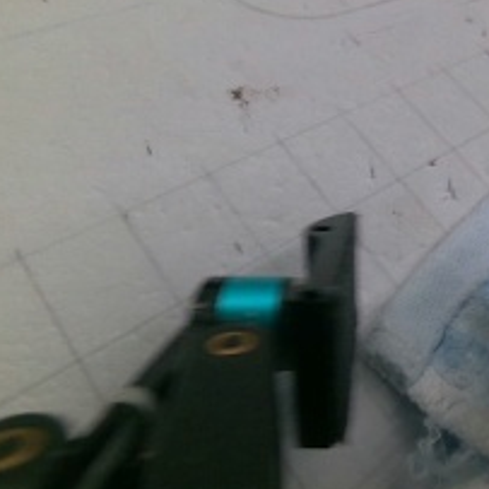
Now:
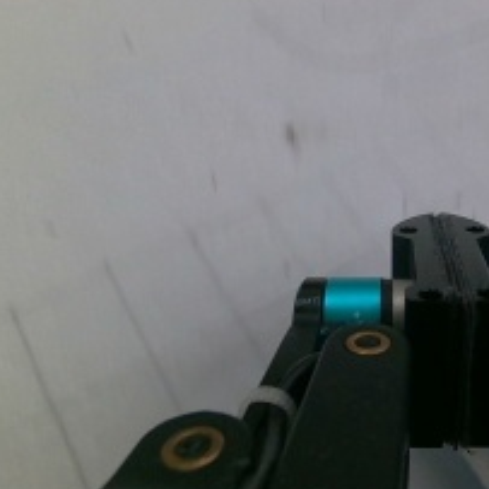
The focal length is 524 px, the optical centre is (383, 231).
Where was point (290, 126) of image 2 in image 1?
[237, 87]
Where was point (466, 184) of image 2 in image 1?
[440, 146]
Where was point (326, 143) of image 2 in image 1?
[280, 105]
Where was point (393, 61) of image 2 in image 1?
[354, 14]
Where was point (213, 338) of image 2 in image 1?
[150, 333]
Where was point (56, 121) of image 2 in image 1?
out of view
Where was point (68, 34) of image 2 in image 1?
out of view
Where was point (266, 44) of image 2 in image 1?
out of view
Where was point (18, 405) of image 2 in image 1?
out of view
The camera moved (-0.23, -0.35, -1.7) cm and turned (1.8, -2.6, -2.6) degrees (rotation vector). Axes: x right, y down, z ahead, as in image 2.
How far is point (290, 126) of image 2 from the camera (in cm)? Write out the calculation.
In image 1: (237, 87)
Lens distortion: small
Corrected for the turn = (237, 87) rotated by (-1.8, 2.6, 2.6) degrees = (270, 100)
Parallax in y = 100 − 126 = -26 px
Pixels from centre = 100 − 231 = -131 px
Depth = (focal length × move down − pixels from centre × move ahead) ÷ parallax = (524 × (-0.35) − (-131) × (-1.7)) ÷ (-26) = (-183.4 − 222.7) ÷ (-26) = -406.1 ÷ (-26) = 15.6 cm
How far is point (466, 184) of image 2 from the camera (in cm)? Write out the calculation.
In image 1: (440, 146)
Lens distortion: small
Corrected for the turn = (440, 146) rotated by (-1.8, 2.6, 2.6) degrees = (467, 166)
Parallax in y = 166 − 184 = -18 px
Pixels from centre = 166 − 231 = -65 px
Depth = (focal length × move down − pixels from centre × move ahead) ÷ parallax = (524 × (-0.35) − (-65) × (-1.7)) ÷ (-18) = (-183.4 − 110.5) ÷ (-18) = -293.9 ÷ (-18) = 16.3 cm
